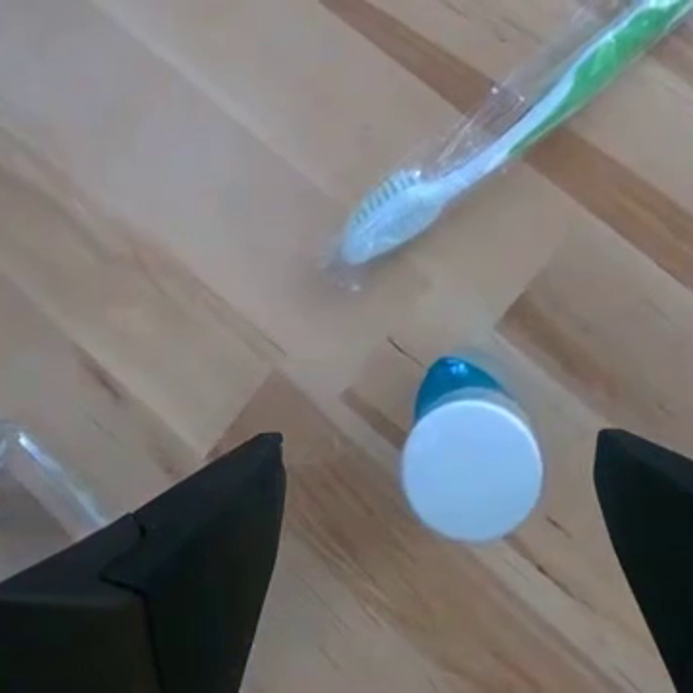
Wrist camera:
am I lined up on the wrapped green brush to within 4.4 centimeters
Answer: No.
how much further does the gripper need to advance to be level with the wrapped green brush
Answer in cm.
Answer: 8.4 centimeters forward.
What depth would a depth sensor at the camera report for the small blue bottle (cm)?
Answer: Looks like 9.7 centimeters.
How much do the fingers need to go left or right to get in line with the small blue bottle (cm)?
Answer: Best guess: 0.2 centimeters to the right.
